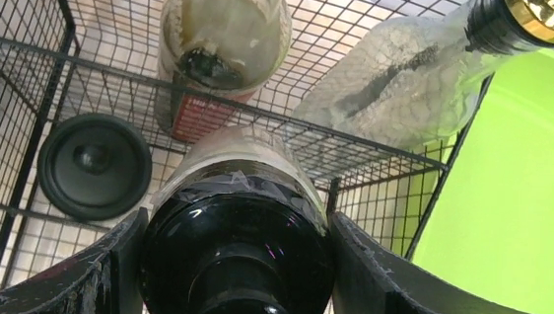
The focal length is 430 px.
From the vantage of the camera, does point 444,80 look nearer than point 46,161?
Yes

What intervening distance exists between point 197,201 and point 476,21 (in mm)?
117

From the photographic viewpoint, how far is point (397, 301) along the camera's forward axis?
0.270 feet

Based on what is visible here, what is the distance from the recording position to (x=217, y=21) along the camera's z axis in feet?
0.618

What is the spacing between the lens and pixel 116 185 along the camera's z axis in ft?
0.753

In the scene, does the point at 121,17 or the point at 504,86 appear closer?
the point at 121,17

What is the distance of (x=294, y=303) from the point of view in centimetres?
12.5

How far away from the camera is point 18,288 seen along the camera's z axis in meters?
0.076

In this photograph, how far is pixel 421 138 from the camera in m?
0.222

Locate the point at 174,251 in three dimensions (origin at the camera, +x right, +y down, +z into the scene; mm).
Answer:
(-29, 27, 119)

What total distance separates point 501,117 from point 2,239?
0.521m

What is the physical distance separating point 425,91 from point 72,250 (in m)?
0.302

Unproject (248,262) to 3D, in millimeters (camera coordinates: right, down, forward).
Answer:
(-7, 27, 110)

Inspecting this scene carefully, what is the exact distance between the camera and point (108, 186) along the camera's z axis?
22.8cm

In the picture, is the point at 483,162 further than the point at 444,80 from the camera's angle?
Yes

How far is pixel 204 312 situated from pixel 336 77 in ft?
0.593

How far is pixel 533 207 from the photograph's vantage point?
19.44 inches

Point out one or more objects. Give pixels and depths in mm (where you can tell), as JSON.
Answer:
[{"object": "brown black-capped bottle", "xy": [224, 32], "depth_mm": 192}, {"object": "black-knobbed clear grinder", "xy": [234, 259]}, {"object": "black-lidded jar", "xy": [93, 166], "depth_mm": 226}, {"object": "gold-capped clear bottle", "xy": [426, 60]}]
